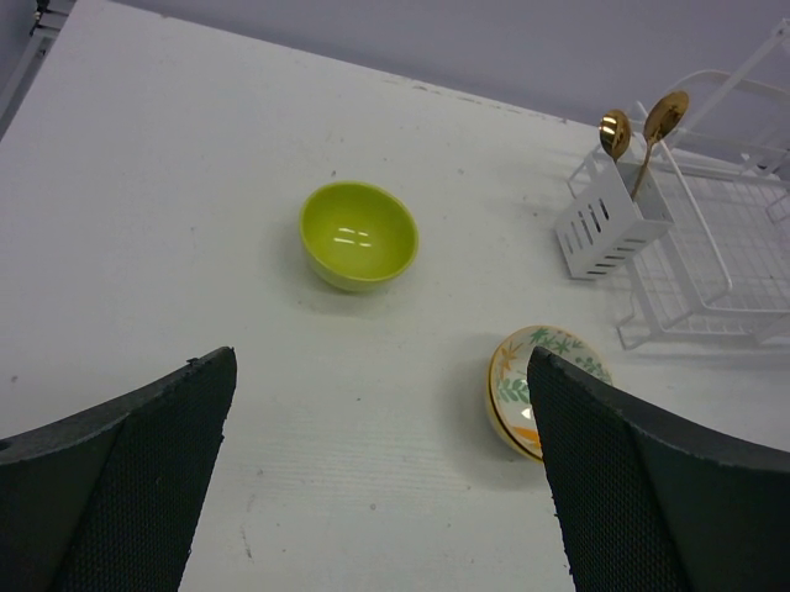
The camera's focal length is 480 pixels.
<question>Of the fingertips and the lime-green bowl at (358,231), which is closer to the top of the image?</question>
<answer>the lime-green bowl at (358,231)</answer>
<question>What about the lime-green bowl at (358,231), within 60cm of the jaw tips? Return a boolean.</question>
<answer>true</answer>
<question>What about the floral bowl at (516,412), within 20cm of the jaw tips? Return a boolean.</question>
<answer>false</answer>
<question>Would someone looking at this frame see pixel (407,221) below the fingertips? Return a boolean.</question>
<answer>false</answer>
